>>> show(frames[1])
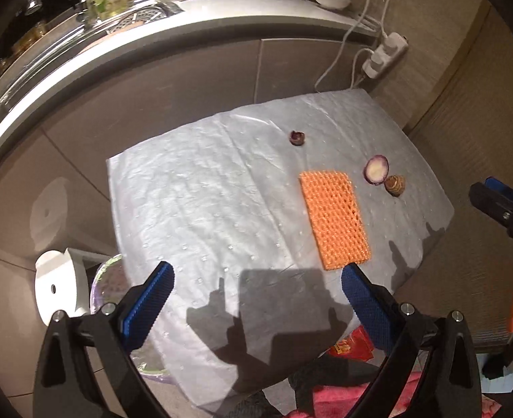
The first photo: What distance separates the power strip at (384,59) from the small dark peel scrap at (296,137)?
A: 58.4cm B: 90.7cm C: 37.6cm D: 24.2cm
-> C
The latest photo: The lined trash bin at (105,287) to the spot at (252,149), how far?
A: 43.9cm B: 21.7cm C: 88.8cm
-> A
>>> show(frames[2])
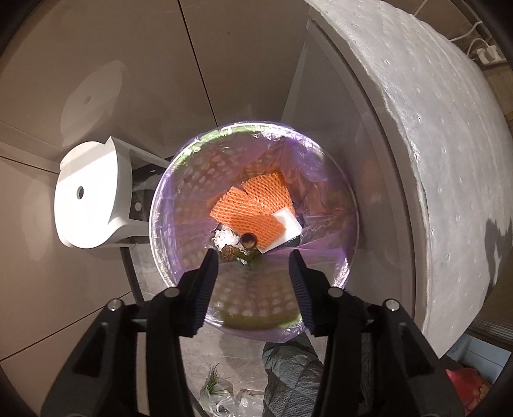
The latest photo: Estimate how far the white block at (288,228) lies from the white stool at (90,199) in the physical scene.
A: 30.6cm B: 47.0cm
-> B
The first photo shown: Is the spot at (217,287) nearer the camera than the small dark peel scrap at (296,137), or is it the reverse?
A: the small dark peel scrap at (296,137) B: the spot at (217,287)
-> B
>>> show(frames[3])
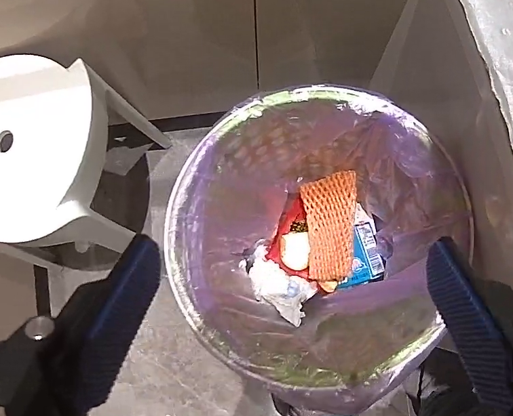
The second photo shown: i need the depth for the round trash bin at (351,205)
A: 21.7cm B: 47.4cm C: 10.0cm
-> A
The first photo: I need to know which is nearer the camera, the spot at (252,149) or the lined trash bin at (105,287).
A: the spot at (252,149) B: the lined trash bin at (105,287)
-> A
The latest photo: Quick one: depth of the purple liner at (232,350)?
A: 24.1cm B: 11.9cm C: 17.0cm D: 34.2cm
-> D
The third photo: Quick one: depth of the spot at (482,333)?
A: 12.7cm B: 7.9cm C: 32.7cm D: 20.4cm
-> B
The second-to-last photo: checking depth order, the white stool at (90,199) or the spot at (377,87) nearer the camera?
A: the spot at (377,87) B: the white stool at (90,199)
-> A
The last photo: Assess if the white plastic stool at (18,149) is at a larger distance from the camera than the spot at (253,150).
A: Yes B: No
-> A
